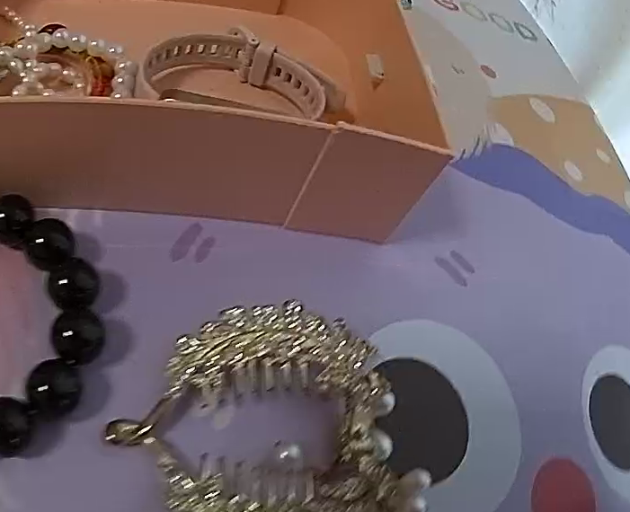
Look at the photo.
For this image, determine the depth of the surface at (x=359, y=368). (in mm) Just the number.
153
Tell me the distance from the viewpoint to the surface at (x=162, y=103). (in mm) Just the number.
133
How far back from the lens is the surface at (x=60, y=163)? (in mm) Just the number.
145
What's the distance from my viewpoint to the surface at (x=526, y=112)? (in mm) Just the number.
283
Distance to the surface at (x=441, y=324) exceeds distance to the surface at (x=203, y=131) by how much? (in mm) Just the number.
43
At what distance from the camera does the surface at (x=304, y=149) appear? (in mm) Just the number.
152
